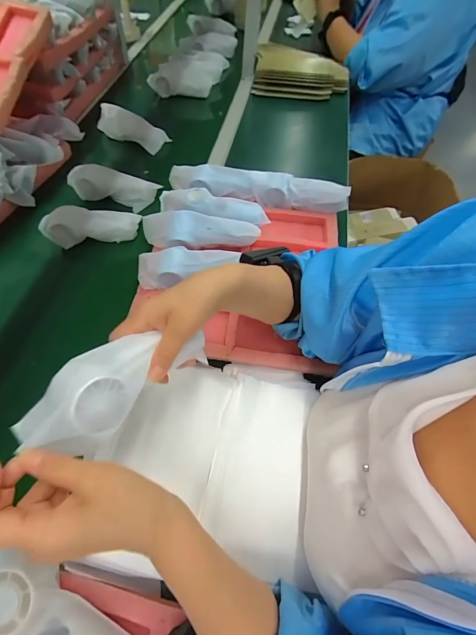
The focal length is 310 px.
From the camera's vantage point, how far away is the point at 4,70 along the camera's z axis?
0.604m

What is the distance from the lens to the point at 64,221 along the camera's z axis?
55.9cm

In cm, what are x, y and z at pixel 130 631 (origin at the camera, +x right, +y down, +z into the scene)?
(-10.4, 30.5, 26.4)

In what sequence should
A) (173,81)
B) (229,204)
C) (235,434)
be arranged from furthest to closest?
(173,81) > (229,204) > (235,434)

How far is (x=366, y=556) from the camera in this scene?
228 millimetres

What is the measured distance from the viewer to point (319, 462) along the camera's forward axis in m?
0.309

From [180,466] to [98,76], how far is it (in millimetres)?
1122

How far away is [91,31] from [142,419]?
109.4 centimetres

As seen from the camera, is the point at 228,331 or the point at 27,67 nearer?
the point at 228,331

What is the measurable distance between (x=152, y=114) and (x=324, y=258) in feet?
3.029

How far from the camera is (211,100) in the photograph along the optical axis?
110.1 cm

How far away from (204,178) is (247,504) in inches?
22.45

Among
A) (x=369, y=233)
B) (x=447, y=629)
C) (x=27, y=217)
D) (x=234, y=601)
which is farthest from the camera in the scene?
(x=369, y=233)

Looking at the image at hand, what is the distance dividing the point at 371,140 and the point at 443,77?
0.259m

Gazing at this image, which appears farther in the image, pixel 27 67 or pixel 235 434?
pixel 27 67

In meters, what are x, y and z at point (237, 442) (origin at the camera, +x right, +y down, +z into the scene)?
(-0.003, 0.153, 0.361)

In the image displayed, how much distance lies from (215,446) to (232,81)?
4.345 ft

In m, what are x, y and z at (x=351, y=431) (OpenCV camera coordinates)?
(0.101, 0.107, 0.284)

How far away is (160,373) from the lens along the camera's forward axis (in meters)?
0.281

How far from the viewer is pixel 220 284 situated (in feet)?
1.005

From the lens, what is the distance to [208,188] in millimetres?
623

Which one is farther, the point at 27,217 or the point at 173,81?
the point at 173,81

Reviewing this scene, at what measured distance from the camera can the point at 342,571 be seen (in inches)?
9.47
